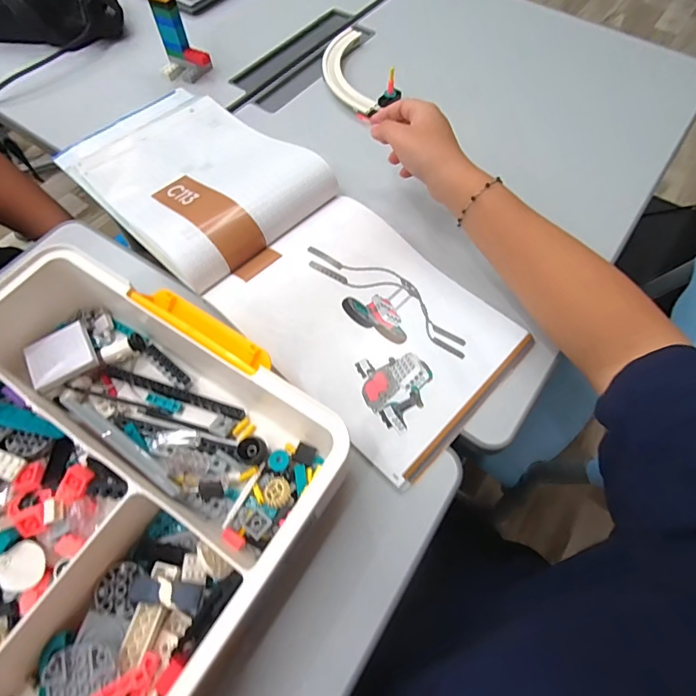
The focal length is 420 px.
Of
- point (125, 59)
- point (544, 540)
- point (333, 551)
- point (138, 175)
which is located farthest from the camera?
point (544, 540)

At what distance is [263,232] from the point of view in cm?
43.1

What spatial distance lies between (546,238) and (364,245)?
17.3cm

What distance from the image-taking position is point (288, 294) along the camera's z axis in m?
0.406

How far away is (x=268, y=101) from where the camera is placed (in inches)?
22.52

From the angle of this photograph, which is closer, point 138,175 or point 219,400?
point 219,400

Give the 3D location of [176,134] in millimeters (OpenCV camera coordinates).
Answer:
(-215, -268, 532)

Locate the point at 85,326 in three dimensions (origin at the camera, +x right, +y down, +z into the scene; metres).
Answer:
(-0.239, -0.020, 0.387)

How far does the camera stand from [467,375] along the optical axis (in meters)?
0.383

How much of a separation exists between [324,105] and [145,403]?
44.5cm

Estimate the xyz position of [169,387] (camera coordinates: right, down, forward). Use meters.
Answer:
(-0.151, 0.033, 0.359)

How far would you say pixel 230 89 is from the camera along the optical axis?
58.1cm

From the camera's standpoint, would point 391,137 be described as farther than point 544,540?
No

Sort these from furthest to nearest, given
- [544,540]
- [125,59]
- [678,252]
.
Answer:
[678,252] → [544,540] → [125,59]

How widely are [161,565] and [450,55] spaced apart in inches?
30.25

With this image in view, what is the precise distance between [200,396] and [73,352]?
0.109 m

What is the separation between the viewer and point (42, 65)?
621mm

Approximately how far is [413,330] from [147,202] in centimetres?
32.4

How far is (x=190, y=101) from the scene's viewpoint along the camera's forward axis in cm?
56.4

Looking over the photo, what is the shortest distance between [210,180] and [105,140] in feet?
0.589

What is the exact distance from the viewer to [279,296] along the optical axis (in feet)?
1.324

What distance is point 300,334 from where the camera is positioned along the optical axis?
0.396m

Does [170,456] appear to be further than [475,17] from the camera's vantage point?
No
